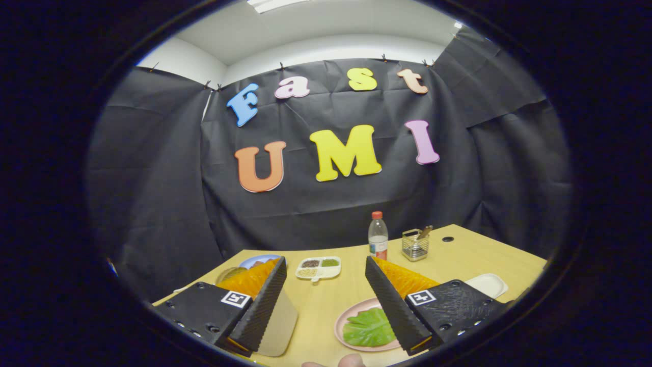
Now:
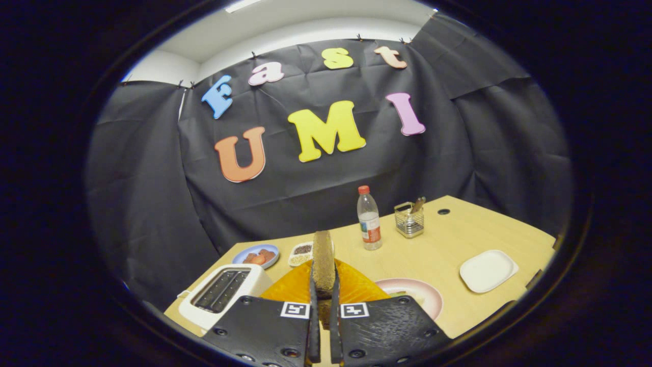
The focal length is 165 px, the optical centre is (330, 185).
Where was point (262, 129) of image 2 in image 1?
[283, 144]
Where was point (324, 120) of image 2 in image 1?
[344, 142]
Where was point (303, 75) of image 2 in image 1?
[328, 94]
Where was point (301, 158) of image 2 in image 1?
[318, 177]
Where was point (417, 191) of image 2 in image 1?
[425, 219]
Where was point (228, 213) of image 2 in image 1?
[240, 221]
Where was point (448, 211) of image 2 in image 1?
[452, 238]
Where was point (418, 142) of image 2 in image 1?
[432, 171]
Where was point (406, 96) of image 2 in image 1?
[424, 123]
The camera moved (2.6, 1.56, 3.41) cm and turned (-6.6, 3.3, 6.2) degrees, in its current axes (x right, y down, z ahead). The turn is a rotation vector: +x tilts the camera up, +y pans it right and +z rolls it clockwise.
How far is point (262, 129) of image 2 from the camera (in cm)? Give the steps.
In image 1: (283, 144)
Lens distortion: too large to triangulate
Estimated depth ≈ 78.1 cm
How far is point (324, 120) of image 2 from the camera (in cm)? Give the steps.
In image 1: (344, 142)
Lens distortion: too large to triangulate
Estimated depth ≈ 79.3 cm
